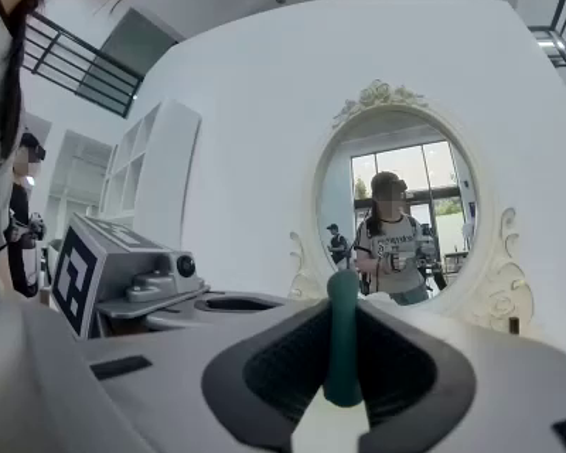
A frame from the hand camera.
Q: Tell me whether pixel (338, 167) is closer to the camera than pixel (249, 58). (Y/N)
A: Y
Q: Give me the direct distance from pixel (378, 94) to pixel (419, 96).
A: about 11.9 centimeters
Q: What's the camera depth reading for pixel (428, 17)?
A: about 43.9 centimeters
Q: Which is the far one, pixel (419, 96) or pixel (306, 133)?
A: pixel (306, 133)
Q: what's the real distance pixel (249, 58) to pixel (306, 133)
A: about 72.6 centimeters
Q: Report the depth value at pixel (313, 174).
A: about 60.8 centimeters
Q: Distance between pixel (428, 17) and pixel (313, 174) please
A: about 77.1 centimeters
